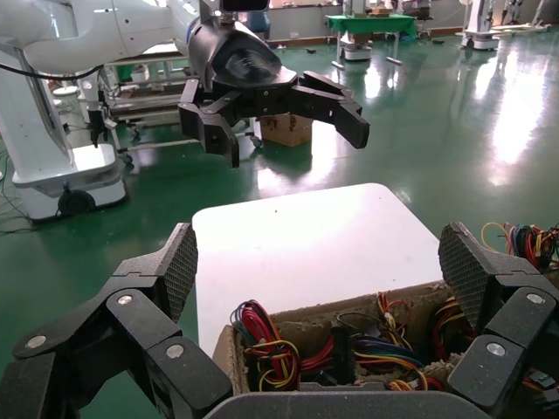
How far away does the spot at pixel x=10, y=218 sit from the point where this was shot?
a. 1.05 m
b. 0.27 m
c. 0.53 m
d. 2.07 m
d. 2.07 m

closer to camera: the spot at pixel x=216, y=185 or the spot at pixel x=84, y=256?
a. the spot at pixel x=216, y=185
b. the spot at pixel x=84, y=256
b. the spot at pixel x=84, y=256

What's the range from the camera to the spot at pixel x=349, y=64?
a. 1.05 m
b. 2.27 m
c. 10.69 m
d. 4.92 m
d. 4.92 m

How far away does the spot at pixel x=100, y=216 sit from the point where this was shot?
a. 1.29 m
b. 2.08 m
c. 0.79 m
b. 2.08 m

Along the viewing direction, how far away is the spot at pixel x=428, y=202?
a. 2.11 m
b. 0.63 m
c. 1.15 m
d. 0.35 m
a. 2.11 m

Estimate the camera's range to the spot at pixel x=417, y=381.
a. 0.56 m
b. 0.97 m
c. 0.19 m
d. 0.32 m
d. 0.32 m

